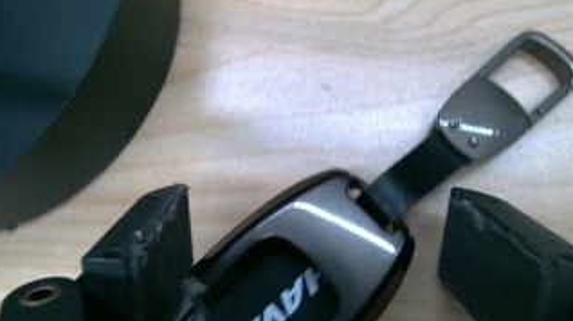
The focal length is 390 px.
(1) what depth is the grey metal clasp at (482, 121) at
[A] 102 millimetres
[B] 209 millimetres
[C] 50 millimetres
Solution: A
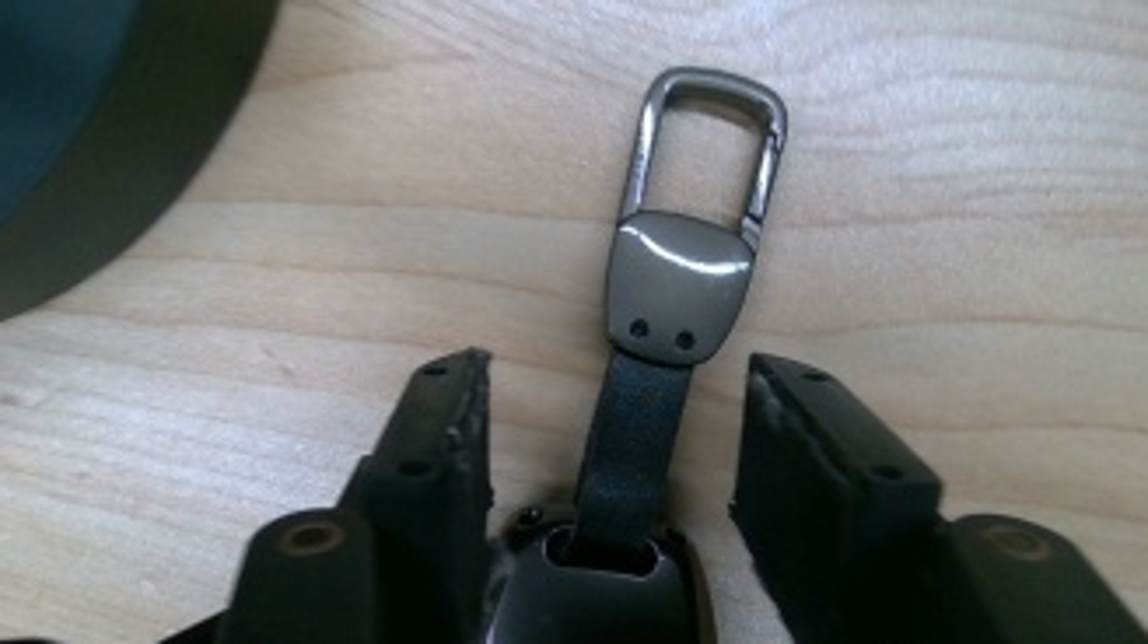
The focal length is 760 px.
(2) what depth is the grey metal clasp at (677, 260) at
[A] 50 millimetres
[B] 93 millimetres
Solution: B
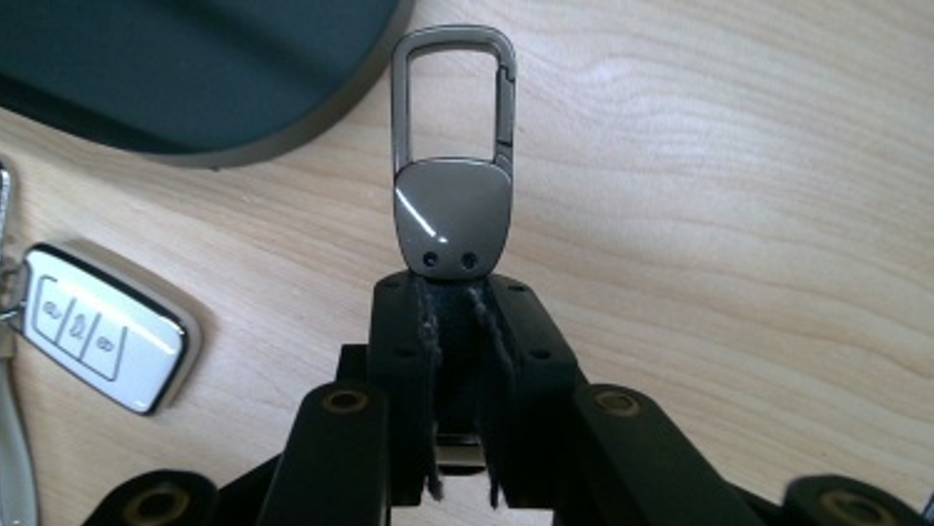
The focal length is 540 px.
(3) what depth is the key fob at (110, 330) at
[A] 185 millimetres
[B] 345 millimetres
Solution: A
